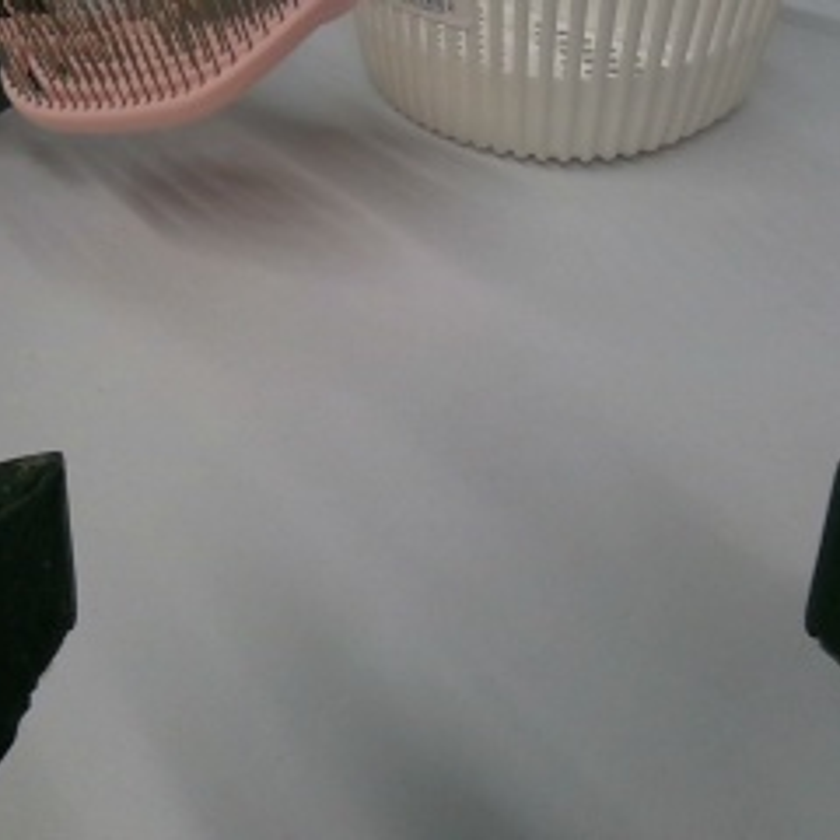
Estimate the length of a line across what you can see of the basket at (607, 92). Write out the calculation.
True size ≈ 12.8 cm
Edges: (372, 80), (750, 80)
Size in pixels = 750 - 372 = 378 px
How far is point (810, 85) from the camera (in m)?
0.267
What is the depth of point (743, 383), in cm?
18.9
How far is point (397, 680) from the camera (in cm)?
15.2
